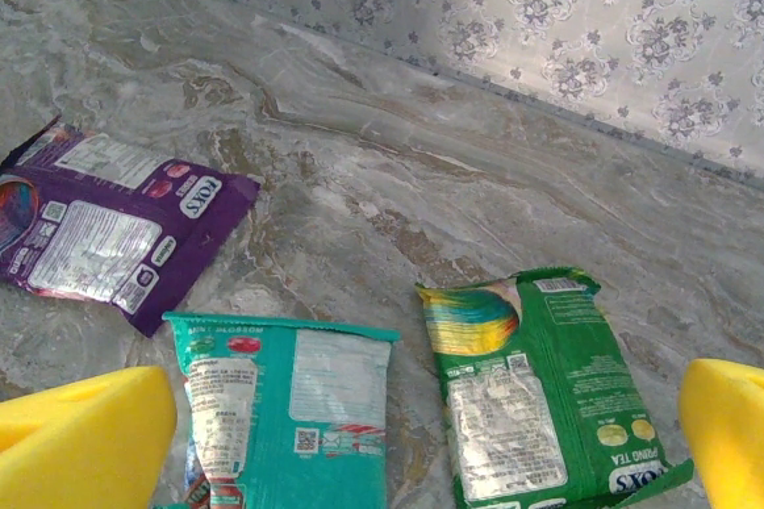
Best lateral move for the gripper to clear the teal snack packet at (284, 393): right.
Out of the green packet at (550, 430) and the purple packet at (107, 222), the one positioned closer to the gripper's fingertips is the green packet.
Toward the purple packet at (107, 222), the teal snack packet at (284, 393) must move in the image in this vertical direction: up.
